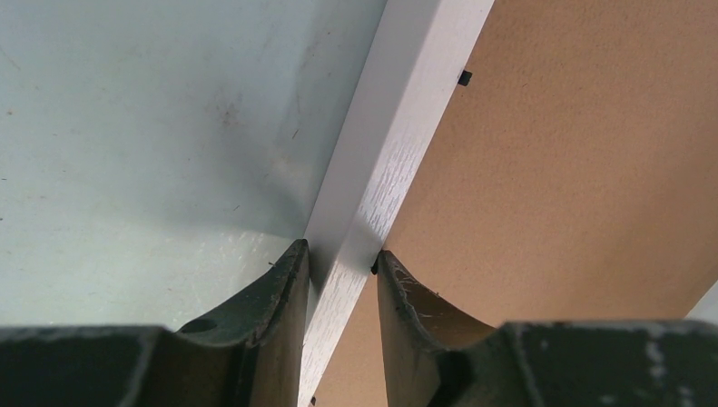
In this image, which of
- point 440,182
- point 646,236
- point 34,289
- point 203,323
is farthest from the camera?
point 646,236

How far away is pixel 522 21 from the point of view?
138 mm

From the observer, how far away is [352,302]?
146 mm

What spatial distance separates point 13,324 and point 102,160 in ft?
0.213

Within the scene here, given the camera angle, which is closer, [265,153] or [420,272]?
[265,153]

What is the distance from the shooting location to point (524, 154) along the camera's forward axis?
6.55 inches

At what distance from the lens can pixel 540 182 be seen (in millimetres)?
180

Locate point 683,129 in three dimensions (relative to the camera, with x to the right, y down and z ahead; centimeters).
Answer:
(17.5, -4.0, 21.4)

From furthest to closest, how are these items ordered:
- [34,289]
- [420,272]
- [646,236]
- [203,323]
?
[646,236], [420,272], [34,289], [203,323]

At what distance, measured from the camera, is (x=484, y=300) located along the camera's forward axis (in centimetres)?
21.1

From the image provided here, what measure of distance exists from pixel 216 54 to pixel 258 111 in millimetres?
20

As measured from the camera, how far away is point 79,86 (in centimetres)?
9.7

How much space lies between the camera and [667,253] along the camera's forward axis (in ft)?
0.956

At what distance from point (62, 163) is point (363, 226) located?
0.088m

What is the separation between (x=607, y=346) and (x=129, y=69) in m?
0.116

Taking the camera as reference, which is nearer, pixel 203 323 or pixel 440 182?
pixel 203 323

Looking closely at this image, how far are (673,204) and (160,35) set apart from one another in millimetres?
302

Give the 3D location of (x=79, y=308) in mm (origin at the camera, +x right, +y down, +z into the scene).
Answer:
(-95, 35, 128)

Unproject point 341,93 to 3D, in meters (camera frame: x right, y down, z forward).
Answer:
(-0.006, -0.037, 0.132)

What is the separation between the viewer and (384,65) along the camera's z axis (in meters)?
0.117

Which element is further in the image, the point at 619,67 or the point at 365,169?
the point at 619,67

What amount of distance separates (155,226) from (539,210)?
0.167 meters

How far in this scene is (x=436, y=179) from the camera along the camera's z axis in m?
0.155
